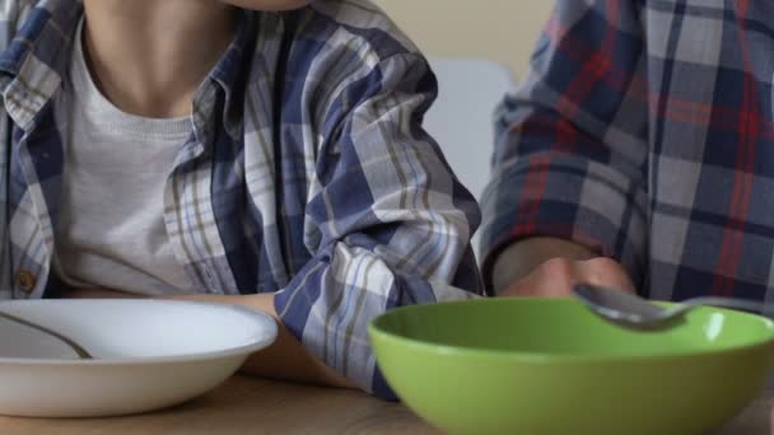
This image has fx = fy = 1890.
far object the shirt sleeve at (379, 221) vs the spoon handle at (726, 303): shirt sleeve
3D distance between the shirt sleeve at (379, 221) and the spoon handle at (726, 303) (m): 0.331
